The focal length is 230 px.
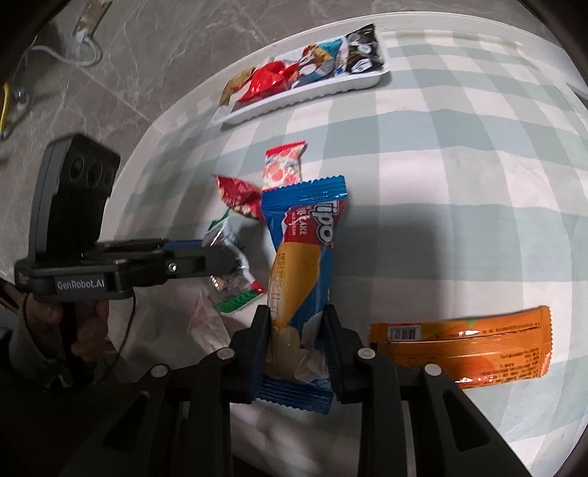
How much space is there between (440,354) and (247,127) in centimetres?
33.3

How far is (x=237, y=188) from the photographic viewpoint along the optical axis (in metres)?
0.186

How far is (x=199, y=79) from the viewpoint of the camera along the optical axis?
38.3 centimetres

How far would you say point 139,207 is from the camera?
0.390 meters

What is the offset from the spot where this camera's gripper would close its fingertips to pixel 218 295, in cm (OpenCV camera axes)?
(-5.6, -0.6, 2.3)

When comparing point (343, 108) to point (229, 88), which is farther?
point (229, 88)

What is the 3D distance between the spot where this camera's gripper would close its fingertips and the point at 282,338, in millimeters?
29

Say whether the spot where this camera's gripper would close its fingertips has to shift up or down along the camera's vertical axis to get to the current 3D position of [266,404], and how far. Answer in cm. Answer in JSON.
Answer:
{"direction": "down", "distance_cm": 7.3}

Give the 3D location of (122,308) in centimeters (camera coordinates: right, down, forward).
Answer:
(-28.8, 9.4, 28.7)

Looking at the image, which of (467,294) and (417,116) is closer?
(467,294)

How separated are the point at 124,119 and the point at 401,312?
2.564 ft

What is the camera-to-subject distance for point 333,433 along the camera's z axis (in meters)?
0.107

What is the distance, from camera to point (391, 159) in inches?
6.21

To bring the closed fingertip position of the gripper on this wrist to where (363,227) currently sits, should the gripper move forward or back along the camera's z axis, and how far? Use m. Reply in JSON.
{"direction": "forward", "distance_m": 0.022}

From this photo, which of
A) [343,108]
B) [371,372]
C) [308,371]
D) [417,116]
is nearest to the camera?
[371,372]

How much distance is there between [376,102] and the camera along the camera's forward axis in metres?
0.186

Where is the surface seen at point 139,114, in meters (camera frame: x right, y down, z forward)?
(-0.484, -0.430, 0.471)

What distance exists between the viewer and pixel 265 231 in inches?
7.49

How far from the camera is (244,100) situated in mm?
248

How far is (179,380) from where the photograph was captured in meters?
0.061

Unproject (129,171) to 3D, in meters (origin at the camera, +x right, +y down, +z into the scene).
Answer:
(-0.465, -0.230, 0.477)

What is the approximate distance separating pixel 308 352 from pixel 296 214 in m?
0.073

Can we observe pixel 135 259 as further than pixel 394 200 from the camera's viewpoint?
No

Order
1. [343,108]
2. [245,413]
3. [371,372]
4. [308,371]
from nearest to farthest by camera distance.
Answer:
[371,372], [308,371], [245,413], [343,108]

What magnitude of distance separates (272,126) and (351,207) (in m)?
0.169

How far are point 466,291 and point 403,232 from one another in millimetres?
57

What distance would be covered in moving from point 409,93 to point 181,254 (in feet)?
0.855
